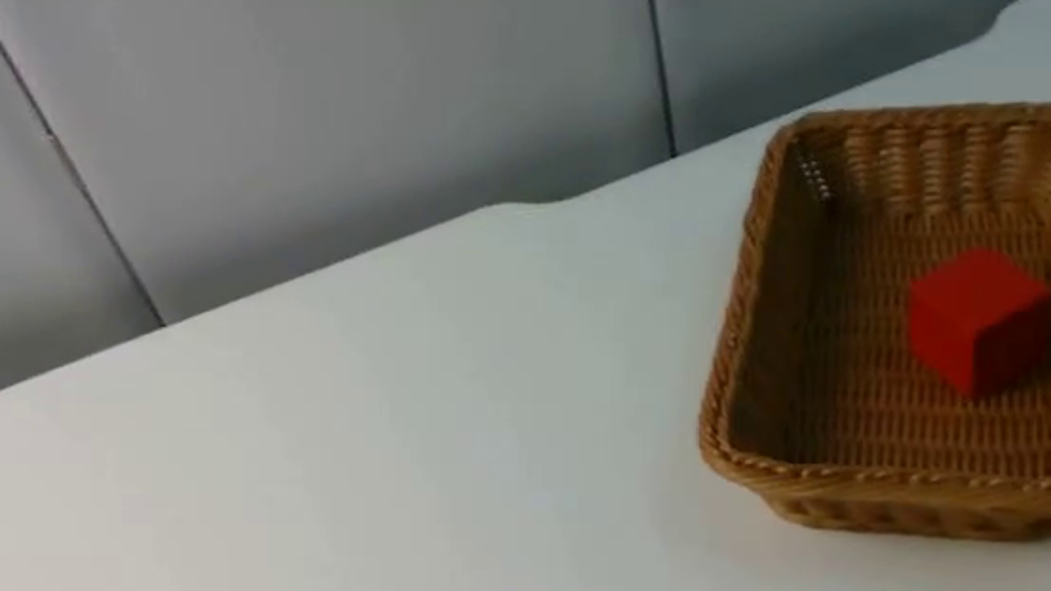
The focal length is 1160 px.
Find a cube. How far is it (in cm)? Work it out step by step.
Position in the image: (974, 318)
Edges: (922, 276), (1037, 366)
Span in the image = sqrt((1037 - 922)^2 + (366 - 276)^2) = 146 px
True span: about 7.5 cm
Depth = focal length * true span / span in the image = 1160 * 7.5 / 146 = 59.6 cm
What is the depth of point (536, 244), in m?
0.786
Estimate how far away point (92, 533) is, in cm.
66.0
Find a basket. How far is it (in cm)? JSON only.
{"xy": [763, 247], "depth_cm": 64.1}
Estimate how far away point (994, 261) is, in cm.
60.7
